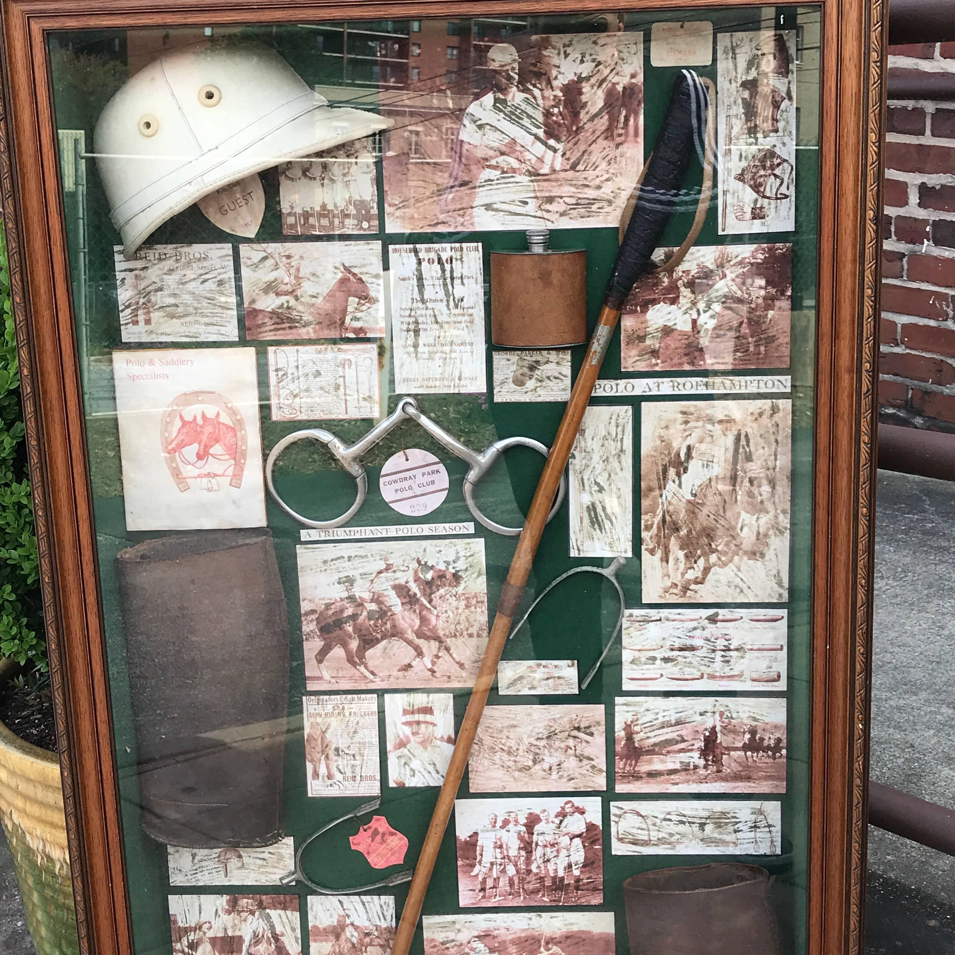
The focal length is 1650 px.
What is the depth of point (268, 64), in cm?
138.0
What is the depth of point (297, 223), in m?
1.43
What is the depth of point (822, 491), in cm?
144.5
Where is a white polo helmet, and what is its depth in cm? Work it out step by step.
Location: (208, 128)
Edge pixels: (99, 168), (389, 119)
Apparent size = sqrt((389 - 99)^2 + (168 - 119)^2) = 294 px
Actual size: about 24.5 cm
Depth = focal length * actual size / apparent size = 1650 * 24.5 / 294 = 137.5 cm
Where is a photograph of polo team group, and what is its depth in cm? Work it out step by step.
Location: (529, 851)
Edge pixels: (459, 849), (602, 853)
Apparent size = sqrt((602 - 459)^2 + (853 - 849)^2) = 143 px
Actual size: about 13.5 cm
Depth = focal length * actual size / apparent size = 1650 * 13.5 / 143 = 155.8 cm
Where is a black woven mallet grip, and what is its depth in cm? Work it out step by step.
Location: (657, 189)
Edge pixels: (615, 309), (695, 78)
Apparent size = sqrt((695 - 615)^2 + (309 - 78)^2) = 244 px
Actual size: about 20.8 cm
Depth = focal length * actual size / apparent size = 1650 * 20.8 / 244 = 140.7 cm
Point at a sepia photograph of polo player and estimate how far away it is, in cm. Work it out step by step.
Location: (518, 135)
Edge pixels: (384, 182), (642, 95)
Apparent size = sqrt((642 - 384)^2 + (182 - 95)^2) = 272 px
Actual size: about 23.1 cm
Depth = focal length * actual size / apparent size = 1650 * 23.1 / 272 = 140.1 cm
